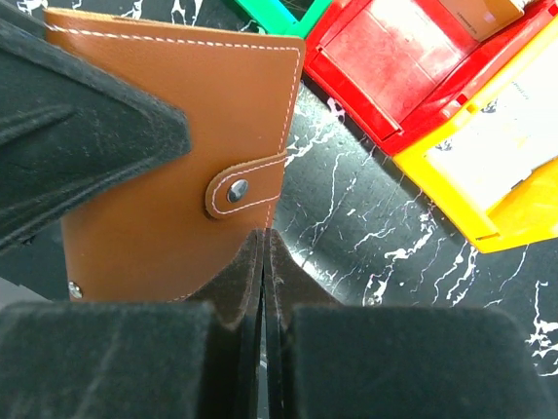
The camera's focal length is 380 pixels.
**Question:** Would lining up on the brown card holder @ (156, 236) mean heading right?
a) No
b) Yes
**Answer:** a

